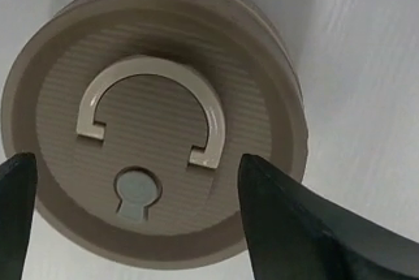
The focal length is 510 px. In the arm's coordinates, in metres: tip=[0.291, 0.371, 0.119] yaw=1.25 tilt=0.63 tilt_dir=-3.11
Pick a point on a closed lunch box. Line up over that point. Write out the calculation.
Closed lunch box: at (150, 43)
Where the gripper would land: (158, 130)
Offset right in the picture ≈ -0.005 m
Offset up in the picture ≈ 0.030 m
Picture right, in the arm's axes = (cos(yaw), sin(yaw)) = (cos(1.25), sin(1.25)) = (0.315, 0.949)
Picture up, in the arm's axes = (-sin(yaw), cos(yaw)) = (-0.949, 0.315)
Move = offset right × picture right + offset up × picture up = -0.005 × (0.315, 0.949) + 0.030 × (-0.949, 0.315) = (-0.030, 0.005) m
Target = tip + move = (0.291, 0.371) + (-0.030, 0.005) = (0.261, 0.376) m
Distance to move = √((-0.030)² + 0.005²) = 0.030 m
Lined up to begin with (within 0.02 m)? 0.030 ≥ 0.02, so no
